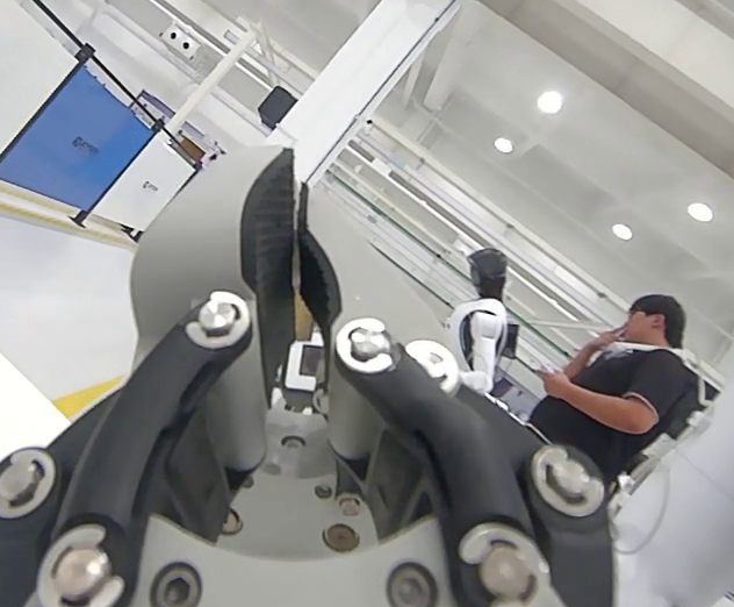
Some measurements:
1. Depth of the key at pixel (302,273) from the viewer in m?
Its depth is about 0.14 m.
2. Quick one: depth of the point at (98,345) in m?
Approximately 2.84 m.
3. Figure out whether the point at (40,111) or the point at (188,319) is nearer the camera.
Should be the point at (188,319).
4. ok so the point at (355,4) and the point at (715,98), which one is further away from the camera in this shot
The point at (355,4), I'd say.
